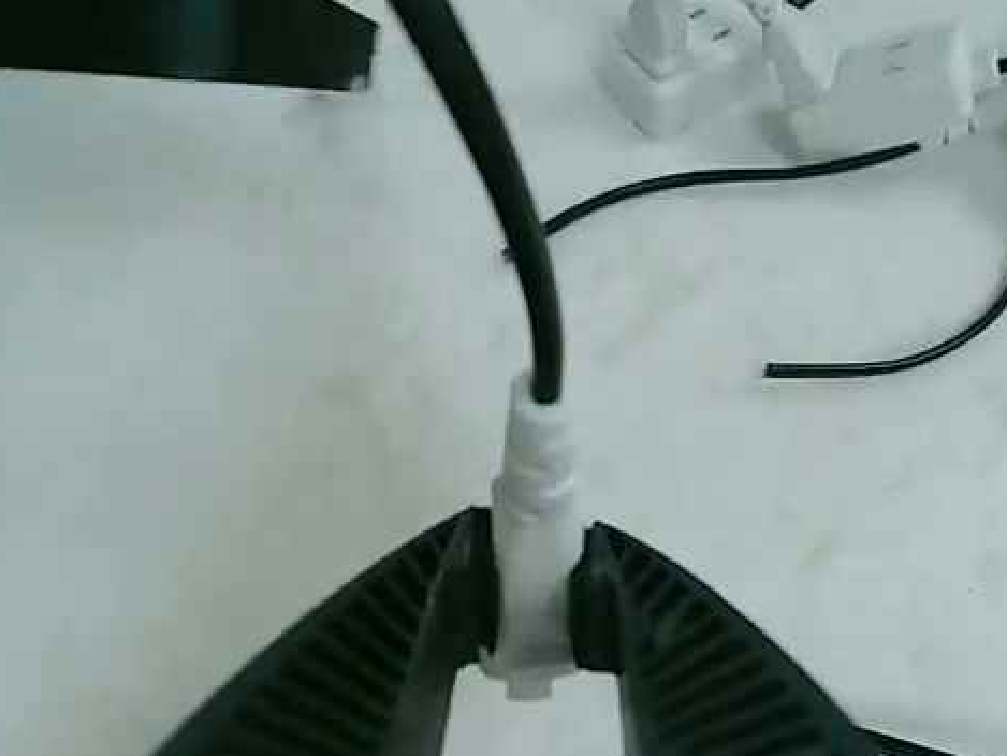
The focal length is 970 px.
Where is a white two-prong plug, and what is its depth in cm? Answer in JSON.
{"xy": [531, 467], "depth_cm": 11.9}
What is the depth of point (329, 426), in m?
0.26
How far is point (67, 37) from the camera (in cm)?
13.5
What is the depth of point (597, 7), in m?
0.33
